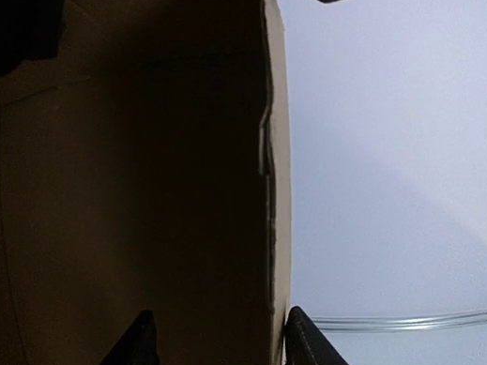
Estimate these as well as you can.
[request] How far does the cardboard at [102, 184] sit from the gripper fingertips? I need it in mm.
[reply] About 83 mm.
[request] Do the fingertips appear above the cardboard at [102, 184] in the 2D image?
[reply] No.
